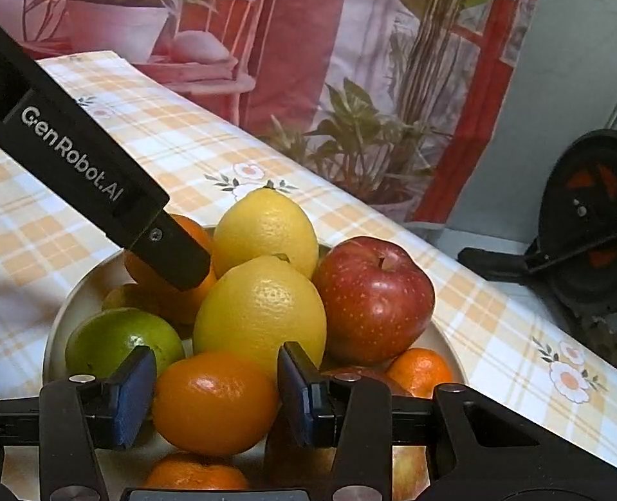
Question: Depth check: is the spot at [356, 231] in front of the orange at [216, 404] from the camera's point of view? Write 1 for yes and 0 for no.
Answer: 0

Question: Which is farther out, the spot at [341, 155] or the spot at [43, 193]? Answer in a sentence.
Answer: The spot at [341, 155] is further away.

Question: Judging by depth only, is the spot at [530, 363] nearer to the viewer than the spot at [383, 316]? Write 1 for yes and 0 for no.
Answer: 0

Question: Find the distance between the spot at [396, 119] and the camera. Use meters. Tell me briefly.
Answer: 0.814 m or so.

